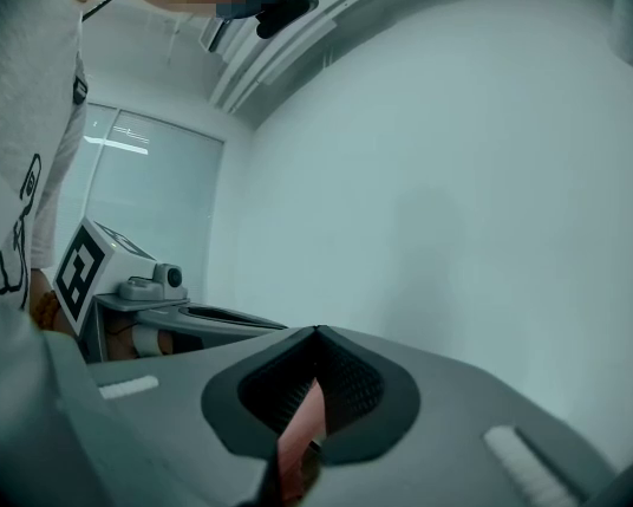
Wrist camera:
point <321, 234> depth (from camera) (meters): 0.924
point <292, 222> depth estimate (meters): 1.120
point <385, 128>–point <477, 252> distance (meters): 0.645
measured depth of point <477, 252> (meters): 0.435
camera distance difference point <217, 244> vs point <327, 190> (meters): 0.430
closer to camera (point <385, 128> vs point <459, 197>): point <459, 197>
